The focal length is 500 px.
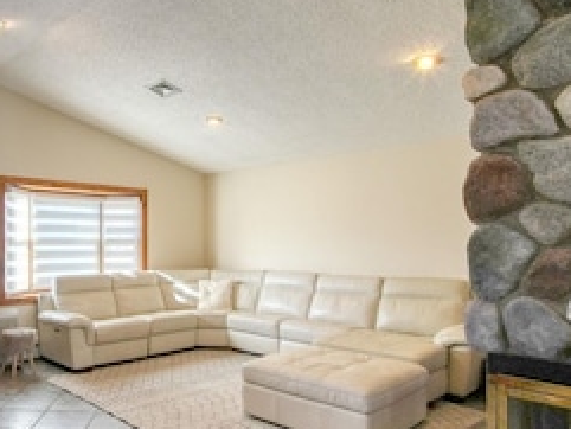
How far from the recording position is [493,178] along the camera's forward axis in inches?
75.8

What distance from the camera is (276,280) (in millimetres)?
6332

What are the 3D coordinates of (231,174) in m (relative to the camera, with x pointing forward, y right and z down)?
(7.20, -0.88, -0.54)

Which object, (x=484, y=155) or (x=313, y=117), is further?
(x=313, y=117)

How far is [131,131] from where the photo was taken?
19.3 ft

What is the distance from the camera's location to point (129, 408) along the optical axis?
11.7 feet

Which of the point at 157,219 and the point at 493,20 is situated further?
the point at 157,219

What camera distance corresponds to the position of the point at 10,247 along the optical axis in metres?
4.86

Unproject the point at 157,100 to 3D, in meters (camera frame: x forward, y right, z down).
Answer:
(5.03, -1.34, -1.14)

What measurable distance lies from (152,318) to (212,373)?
3.11ft

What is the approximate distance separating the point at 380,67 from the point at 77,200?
344 centimetres

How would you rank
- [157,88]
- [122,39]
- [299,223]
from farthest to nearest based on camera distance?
1. [299,223]
2. [157,88]
3. [122,39]

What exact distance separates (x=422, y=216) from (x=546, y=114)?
4050mm

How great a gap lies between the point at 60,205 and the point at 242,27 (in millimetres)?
3036

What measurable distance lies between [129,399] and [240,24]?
2.96 m

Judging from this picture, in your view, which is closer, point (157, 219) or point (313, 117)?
point (313, 117)

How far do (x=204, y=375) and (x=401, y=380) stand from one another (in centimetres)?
187

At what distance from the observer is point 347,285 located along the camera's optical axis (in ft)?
19.4

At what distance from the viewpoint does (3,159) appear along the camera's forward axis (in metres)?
4.76

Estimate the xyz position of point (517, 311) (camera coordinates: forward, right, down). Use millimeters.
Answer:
(1847, 618, 309)

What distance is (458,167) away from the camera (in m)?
5.70

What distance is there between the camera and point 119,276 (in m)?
5.62

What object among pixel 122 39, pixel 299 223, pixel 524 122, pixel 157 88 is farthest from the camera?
pixel 299 223
